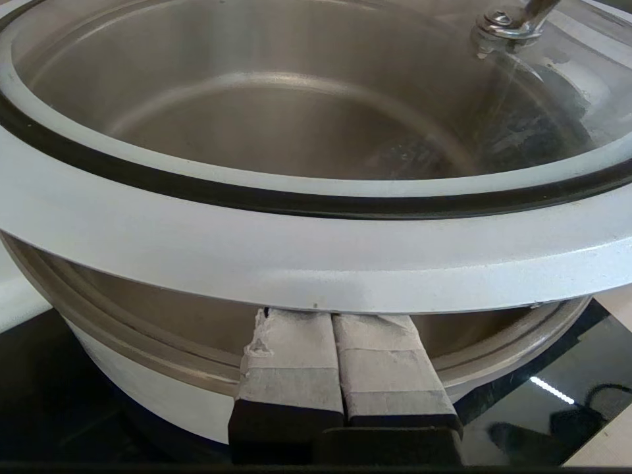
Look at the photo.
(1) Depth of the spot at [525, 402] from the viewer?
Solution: Approximately 280 mm.
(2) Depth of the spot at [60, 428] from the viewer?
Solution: Approximately 210 mm.
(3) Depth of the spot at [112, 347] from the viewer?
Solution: Approximately 135 mm.
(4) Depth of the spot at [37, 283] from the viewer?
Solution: Approximately 142 mm.
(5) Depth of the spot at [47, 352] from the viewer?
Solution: Approximately 231 mm.
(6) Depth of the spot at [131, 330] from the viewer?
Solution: Approximately 137 mm.
